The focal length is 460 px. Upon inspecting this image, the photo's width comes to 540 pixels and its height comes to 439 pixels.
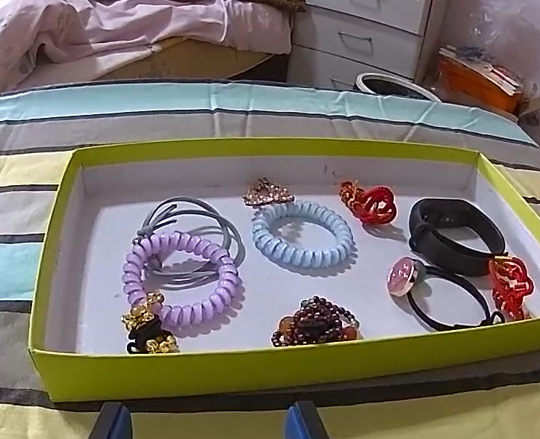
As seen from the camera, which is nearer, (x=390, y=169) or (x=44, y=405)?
(x=44, y=405)

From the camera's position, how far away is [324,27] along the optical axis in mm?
1275

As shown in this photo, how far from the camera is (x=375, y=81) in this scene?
47.87 inches

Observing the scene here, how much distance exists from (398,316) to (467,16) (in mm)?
1543

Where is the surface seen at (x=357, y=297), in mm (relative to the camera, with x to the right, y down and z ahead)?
(44, 38, 226)

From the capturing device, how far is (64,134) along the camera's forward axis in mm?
331

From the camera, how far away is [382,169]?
0.305 meters

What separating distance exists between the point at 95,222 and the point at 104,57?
68.9 centimetres

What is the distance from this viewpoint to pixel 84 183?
0.261m

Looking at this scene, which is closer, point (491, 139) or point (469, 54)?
point (491, 139)

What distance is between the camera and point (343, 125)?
1.254 feet

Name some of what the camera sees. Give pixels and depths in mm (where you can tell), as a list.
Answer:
- white nightstand (373, 13): 1179 mm
- purple coil tie (181, 280)
- black band (455, 226)
- gold charm (148, 328): 179 mm
- grey elastic (209, 213): 249 mm
- blue coil tie (302, 234)

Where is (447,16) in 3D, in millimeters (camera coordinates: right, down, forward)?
(636, -734, 1430)

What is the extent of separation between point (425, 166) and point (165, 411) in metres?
0.238

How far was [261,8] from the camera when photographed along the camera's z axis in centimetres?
116.9

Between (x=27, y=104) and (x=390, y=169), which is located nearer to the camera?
(x=390, y=169)

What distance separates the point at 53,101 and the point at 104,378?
0.992 ft

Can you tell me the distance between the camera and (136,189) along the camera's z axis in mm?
273
